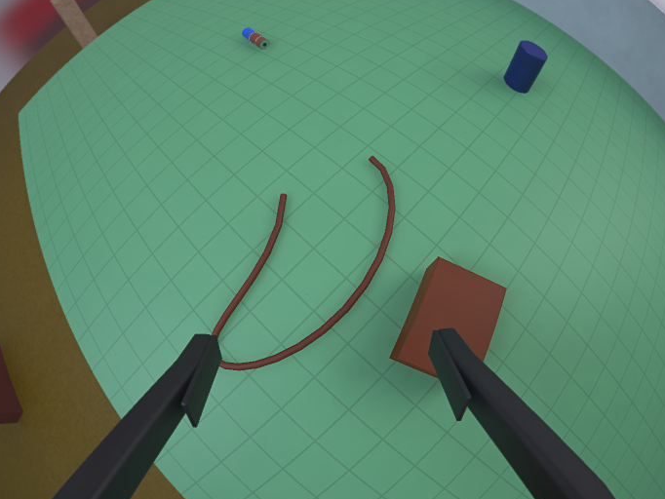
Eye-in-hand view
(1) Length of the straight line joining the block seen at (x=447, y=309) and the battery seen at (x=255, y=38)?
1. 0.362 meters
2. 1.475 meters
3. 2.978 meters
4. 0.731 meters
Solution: 1
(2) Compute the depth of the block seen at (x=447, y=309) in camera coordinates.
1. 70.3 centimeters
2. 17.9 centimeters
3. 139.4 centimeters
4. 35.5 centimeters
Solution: 2
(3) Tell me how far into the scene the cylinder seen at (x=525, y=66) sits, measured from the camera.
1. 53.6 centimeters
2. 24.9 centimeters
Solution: 2
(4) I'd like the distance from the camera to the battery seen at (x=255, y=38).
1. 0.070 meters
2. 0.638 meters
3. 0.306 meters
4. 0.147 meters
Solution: 3
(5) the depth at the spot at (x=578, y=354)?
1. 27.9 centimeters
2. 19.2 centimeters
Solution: 2
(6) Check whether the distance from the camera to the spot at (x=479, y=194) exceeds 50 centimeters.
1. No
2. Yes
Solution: 1
